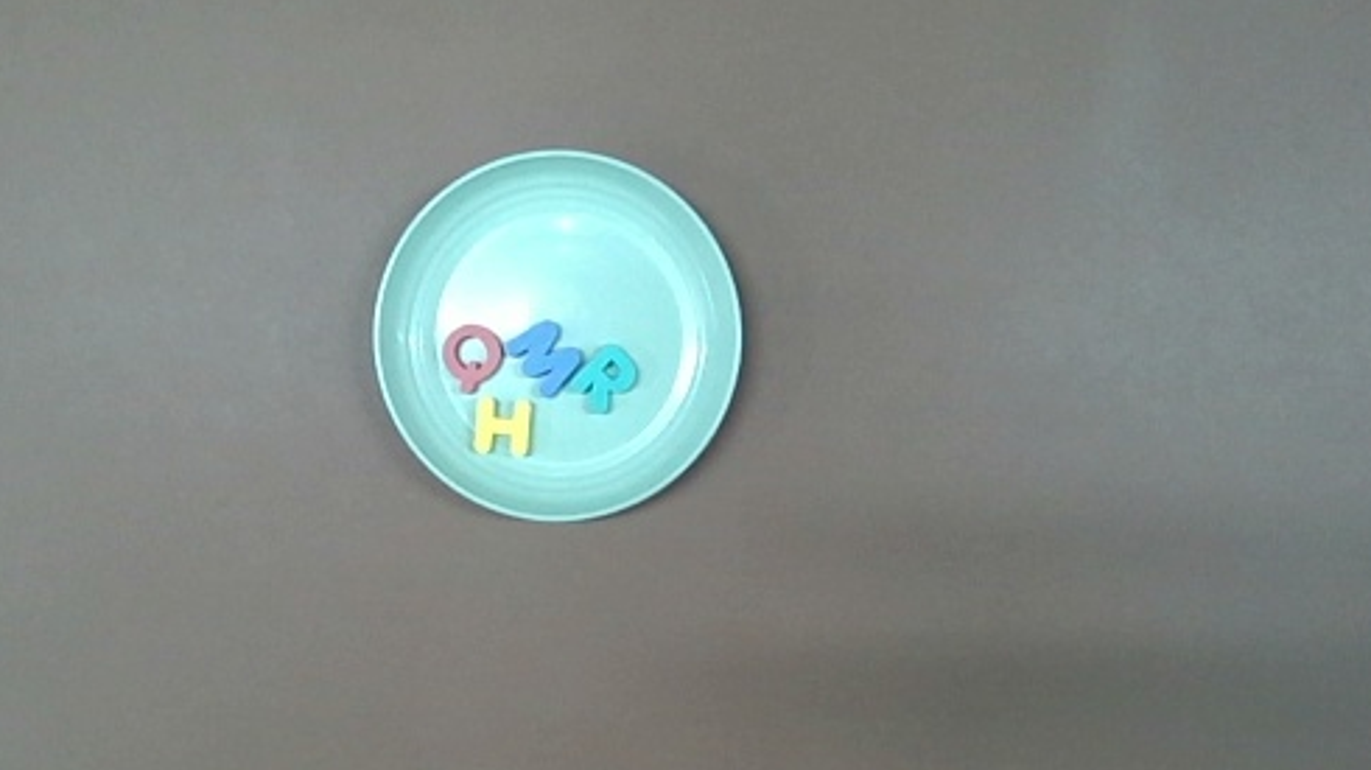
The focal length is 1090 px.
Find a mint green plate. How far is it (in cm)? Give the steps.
Pixel: (591, 245)
Opposite edges: (558, 152), (558, 522)
Size in the image = 522 - 152 = 370 px
True size: about 20.0 cm
Depth = focal length * true size / size in the image = 1090 * 20.0 / 370 = 58.9 cm
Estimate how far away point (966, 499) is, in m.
0.611
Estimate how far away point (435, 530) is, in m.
0.626
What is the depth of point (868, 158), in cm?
59.6
